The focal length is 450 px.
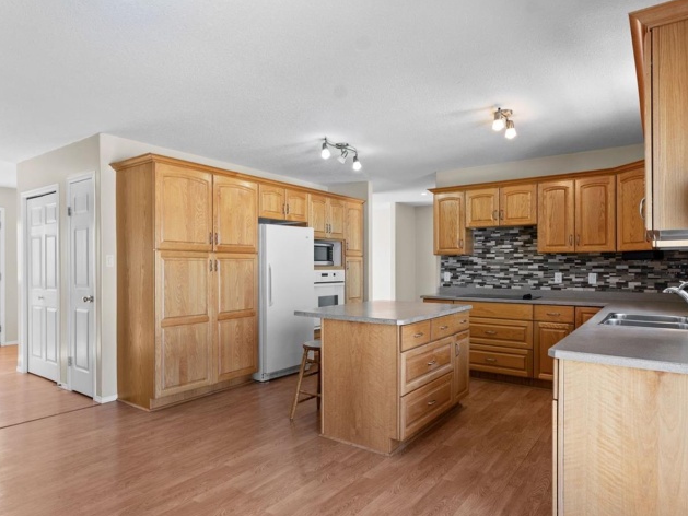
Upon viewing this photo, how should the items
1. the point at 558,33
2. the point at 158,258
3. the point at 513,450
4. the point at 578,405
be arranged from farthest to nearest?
the point at 158,258 → the point at 513,450 → the point at 558,33 → the point at 578,405

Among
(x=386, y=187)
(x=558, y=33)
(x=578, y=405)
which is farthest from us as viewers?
(x=386, y=187)

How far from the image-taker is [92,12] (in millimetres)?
2093

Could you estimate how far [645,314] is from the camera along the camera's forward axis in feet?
10.7

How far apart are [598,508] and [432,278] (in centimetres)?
731

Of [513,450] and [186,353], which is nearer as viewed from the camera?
[513,450]

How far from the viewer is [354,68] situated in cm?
278

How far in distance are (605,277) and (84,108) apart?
5.01m

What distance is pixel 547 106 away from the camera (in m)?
3.49

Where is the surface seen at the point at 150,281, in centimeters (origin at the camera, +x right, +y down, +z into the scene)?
(-163, 20, 368)

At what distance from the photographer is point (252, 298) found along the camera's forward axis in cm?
460

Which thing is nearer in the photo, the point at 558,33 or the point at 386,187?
the point at 558,33

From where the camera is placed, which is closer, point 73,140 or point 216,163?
point 73,140

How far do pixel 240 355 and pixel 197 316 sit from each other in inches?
26.7

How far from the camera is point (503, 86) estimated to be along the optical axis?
3.11 meters

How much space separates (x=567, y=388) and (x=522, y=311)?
288 centimetres

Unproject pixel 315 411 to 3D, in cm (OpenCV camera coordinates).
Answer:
(-24, 126, 365)

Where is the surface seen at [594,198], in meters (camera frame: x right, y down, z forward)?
(2.41, -0.57, 4.54)

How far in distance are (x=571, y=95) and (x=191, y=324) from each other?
3485 millimetres

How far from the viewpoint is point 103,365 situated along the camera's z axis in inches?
151

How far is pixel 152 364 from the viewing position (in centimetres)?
365

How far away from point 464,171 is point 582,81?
2546mm

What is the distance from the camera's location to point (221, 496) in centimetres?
227
